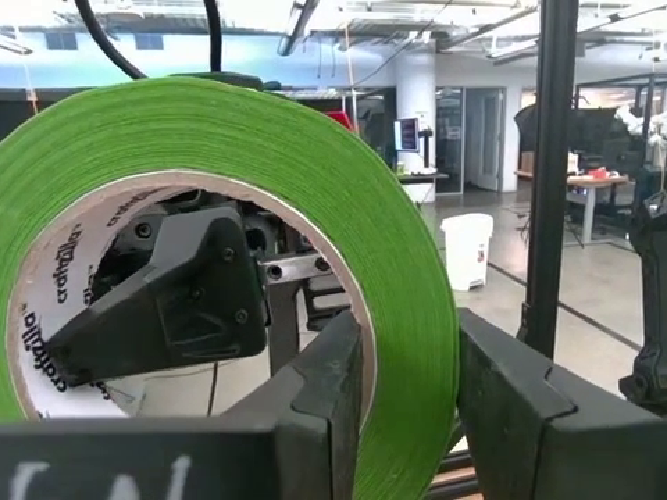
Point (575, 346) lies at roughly 2810 mm from the camera.
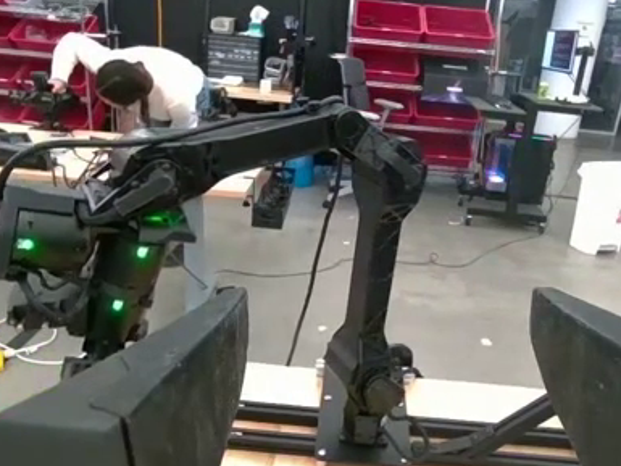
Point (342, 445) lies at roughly 688 mm from the camera.
